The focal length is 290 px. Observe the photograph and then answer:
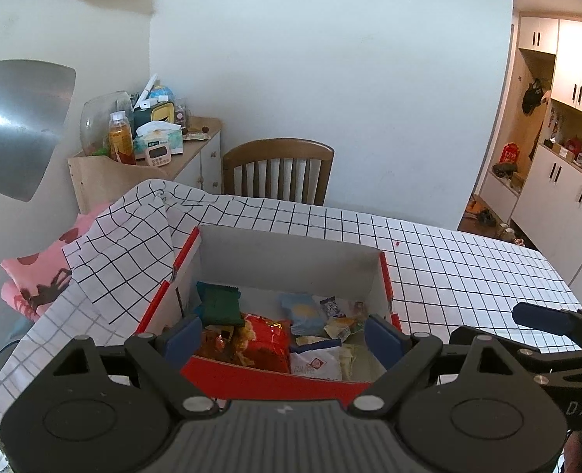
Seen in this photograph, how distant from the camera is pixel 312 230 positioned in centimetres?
62.4

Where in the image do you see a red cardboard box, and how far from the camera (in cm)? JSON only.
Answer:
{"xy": [287, 250], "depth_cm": 42.9}

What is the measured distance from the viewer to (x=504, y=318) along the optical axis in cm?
45.3

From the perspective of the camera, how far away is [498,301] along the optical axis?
0.492 m

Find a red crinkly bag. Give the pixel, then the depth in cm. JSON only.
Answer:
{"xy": [265, 338], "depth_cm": 32.2}

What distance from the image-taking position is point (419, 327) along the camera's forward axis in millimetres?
429

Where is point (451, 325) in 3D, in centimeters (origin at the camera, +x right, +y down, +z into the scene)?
(28.1, 15.2, 43.5)

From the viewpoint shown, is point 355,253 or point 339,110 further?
point 339,110

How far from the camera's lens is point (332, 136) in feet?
4.001

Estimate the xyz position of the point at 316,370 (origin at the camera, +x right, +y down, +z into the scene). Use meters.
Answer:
(0.031, 0.157, 0.315)

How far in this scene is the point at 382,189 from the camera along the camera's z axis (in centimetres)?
134.6

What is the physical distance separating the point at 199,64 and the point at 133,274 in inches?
39.51

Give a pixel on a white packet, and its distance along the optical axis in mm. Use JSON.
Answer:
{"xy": [318, 365], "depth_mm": 317}

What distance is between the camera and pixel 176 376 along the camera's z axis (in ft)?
0.220

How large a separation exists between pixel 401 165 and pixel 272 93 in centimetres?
66.6

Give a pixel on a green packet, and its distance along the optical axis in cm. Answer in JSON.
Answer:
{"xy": [221, 303], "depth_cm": 36.4}

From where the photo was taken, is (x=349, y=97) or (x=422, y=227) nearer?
(x=422, y=227)

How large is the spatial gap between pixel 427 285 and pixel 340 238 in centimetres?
20.7

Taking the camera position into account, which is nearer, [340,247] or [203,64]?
[340,247]

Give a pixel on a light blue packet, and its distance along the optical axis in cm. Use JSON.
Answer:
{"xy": [302, 313], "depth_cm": 41.0}

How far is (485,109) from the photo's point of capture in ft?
3.464

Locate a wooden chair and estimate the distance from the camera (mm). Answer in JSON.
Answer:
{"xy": [279, 169], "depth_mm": 1121}

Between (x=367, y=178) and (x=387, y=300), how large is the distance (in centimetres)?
106.9
